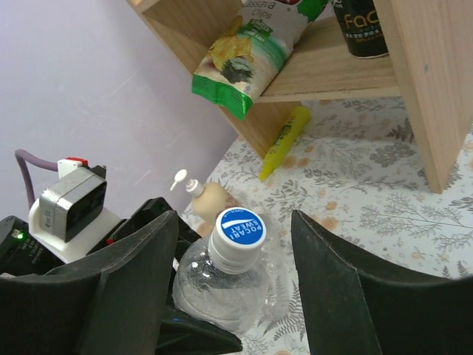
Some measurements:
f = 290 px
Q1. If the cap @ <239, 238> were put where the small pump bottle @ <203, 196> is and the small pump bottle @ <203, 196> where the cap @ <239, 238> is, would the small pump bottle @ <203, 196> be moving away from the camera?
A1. no

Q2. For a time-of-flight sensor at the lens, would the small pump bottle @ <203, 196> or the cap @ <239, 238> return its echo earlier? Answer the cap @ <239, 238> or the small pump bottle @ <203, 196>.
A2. the cap

